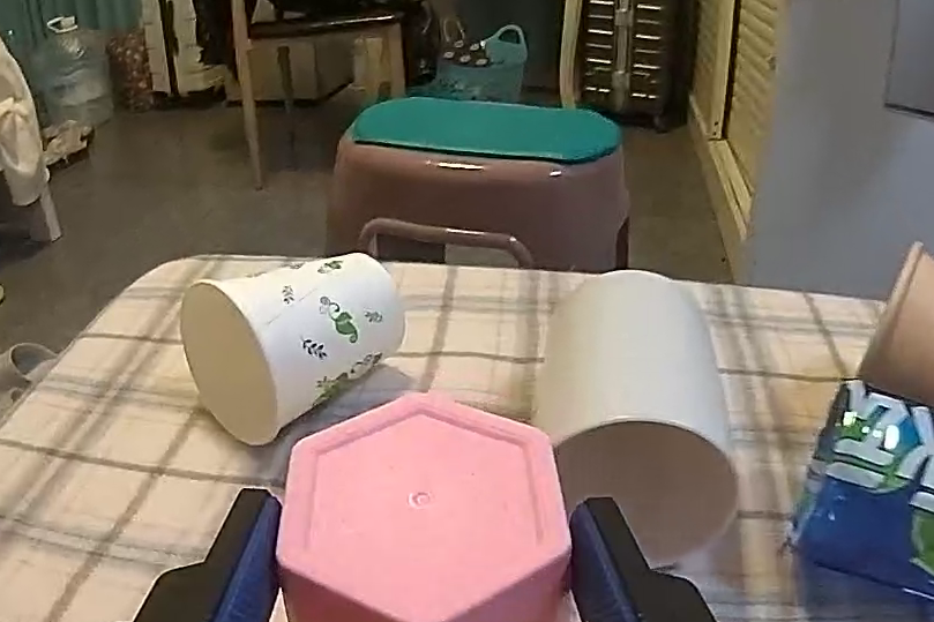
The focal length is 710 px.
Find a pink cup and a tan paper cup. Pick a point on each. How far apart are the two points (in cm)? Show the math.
Pink cup: at (425, 537), depth ~ 11.2 cm
Tan paper cup: at (270, 344), depth ~ 26.0 cm
Offset across the image ~ 6.4 cm
Depth offset = 26.0 - 11.2 = 14.8 cm
Distance = sqrt(offset across the image**2 + depth offset**2) = sqrt(6.4**2 + 14.8**2) = 16.1 cm
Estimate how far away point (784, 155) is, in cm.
106.9
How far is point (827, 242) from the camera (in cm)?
113.0
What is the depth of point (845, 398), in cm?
20.5
